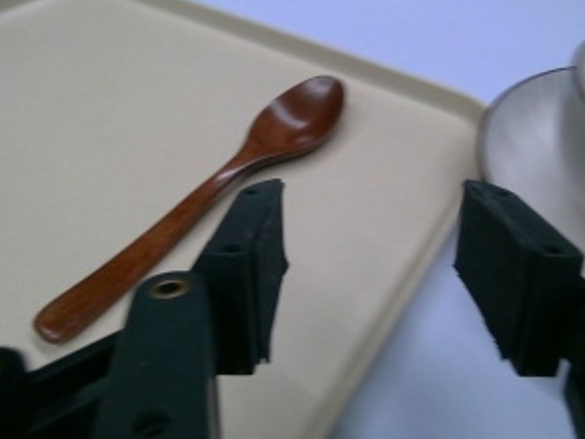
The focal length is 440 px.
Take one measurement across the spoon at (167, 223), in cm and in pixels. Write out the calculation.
Physical size: about 17.6 cm
Opposite edges: (34, 327), (342, 87)
Size in pixels = sqrt((342 - 34)^2 + (327 - 87)^2) = 390 px
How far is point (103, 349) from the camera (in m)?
0.067
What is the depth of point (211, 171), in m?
0.220
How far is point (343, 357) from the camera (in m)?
0.155
